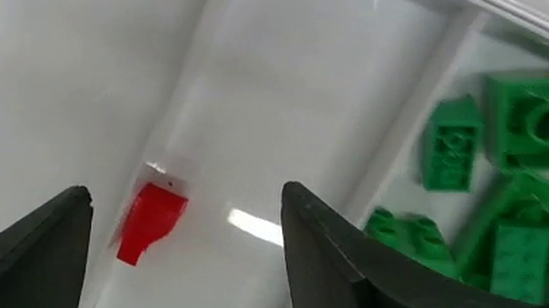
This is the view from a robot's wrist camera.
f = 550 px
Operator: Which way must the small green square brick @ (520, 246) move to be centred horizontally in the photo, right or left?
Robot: left
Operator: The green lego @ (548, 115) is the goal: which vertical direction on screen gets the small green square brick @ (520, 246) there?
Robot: up
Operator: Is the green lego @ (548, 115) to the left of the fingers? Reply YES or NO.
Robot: NO.
